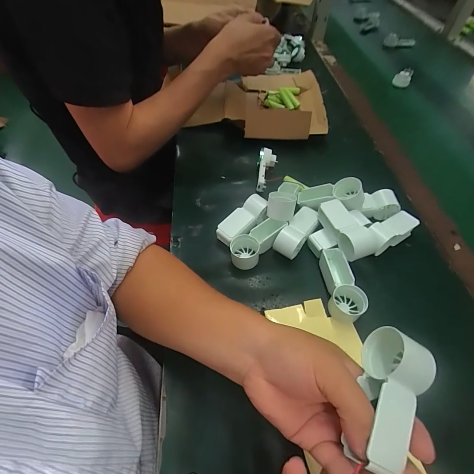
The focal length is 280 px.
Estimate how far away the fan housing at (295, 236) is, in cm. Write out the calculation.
Edges: (313, 209), (280, 254)
True size ≈ 8.1 cm
Size in pixels = sqrt((313 - 280)^2 + (254 - 209)^2) = 56 px
Distance = focal length * true size / size in pixels = 280 * 8.1 / 56 = 40.5 cm
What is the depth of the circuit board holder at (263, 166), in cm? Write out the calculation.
Edges: (267, 147), (260, 192)
True size ≈ 7.8 cm
Size in pixels = sqrt((267 - 260)^2 + (192 - 147)^2) = 46 px
Distance = focal length * true size / size in pixels = 280 * 7.8 / 46 = 47.5 cm
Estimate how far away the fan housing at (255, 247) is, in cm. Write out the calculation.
Edges: (273, 219), (234, 266)
True size ≈ 8.8 cm
Size in pixels = sqrt((273 - 234)^2 + (266 - 219)^2) = 61 px
Distance = focal length * true size / size in pixels = 280 * 8.8 / 61 = 40.4 cm
